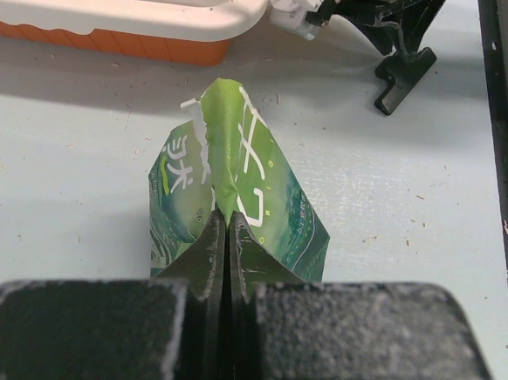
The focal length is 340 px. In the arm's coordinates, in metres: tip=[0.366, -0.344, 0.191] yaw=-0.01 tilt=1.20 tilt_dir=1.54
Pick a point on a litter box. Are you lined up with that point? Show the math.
Litter box: at (154, 10)
Going straight down, the gripper lands at: (227, 214)
Gap right in the image: about -0.059 m
Gap up in the image: about 0.186 m
Image right, in the arm's axes = (cos(yaw), sin(yaw)) = (cos(-0.01), sin(-0.01)) = (1.000, -0.010)
Image up, in the arm's axes = (-sin(yaw), cos(yaw)) = (0.010, 1.000)
Move = gap right * image right + gap up * image up = -0.059 * (1.000, -0.010) + 0.186 * (0.010, 1.000) = (-0.057, 0.187) m
Target = tip + move = (0.366, -0.344) + (-0.057, 0.187) = (0.309, -0.157) m
Length of the move = sqrt((-0.057)^2 + 0.187^2) = 0.195 m
Lined up (within 0.02 m)? 0.195 >= 0.02, so no
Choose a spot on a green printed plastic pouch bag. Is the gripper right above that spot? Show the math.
Green printed plastic pouch bag: at (225, 149)
Going straight down, the gripper lands at: (227, 214)
Gap right in the image: about -0.001 m
Gap up in the image: about 0.025 m
Image right, in the arm's axes = (cos(yaw), sin(yaw)) = (cos(-0.01), sin(-0.01)) = (1.000, -0.010)
Image up, in the arm's axes = (-sin(yaw), cos(yaw)) = (0.010, 1.000)
Move = gap right * image right + gap up * image up = -0.001 * (1.000, -0.010) + 0.025 * (0.010, 1.000) = (-0.001, 0.025) m
Target = tip + move = (0.366, -0.344) + (-0.001, 0.025) = (0.365, -0.319) m
Length of the move = sqrt((-0.001)^2 + 0.025^2) = 0.025 m
Lined up (within 0.02 m)? 0.025 >= 0.02, so no
